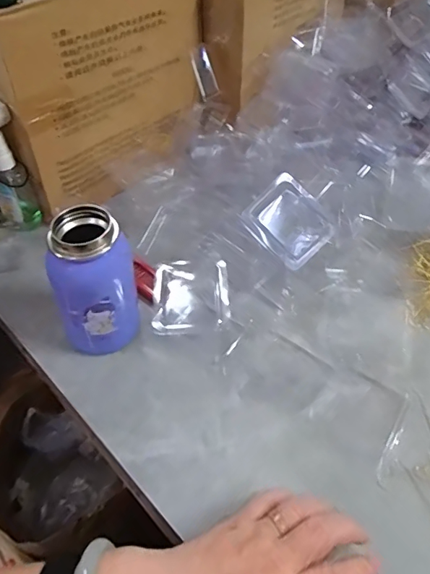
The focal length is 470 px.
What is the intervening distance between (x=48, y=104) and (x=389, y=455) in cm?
48.6

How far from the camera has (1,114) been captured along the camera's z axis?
1.608 ft

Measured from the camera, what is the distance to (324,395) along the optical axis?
46.2 cm

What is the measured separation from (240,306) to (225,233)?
0.106 metres

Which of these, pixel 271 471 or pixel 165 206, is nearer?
pixel 271 471

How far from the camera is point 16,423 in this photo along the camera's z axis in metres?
0.739

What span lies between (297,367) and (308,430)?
0.062m

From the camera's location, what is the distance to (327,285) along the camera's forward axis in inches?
21.24

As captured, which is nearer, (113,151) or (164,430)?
(164,430)

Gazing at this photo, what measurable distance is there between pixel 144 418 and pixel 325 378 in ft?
0.569

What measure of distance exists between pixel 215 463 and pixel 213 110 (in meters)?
0.454

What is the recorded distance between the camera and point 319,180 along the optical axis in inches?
21.83

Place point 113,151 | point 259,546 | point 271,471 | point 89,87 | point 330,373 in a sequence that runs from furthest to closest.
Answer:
point 113,151 > point 89,87 > point 330,373 > point 271,471 > point 259,546

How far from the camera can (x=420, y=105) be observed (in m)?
0.662

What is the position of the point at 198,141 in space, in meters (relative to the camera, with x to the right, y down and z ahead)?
(-0.024, -0.209, 0.646)

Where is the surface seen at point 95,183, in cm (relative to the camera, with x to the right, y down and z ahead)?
(-16.0, -14.0, 61.9)

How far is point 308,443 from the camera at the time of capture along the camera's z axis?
0.433 meters

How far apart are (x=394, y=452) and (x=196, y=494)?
17.2 cm

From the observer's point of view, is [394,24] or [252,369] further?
[394,24]

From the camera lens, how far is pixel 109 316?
1.453 feet

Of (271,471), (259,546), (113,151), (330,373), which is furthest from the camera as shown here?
(113,151)

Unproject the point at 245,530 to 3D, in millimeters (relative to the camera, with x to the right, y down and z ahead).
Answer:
(21, 161, 354)

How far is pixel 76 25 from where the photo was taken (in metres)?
0.466
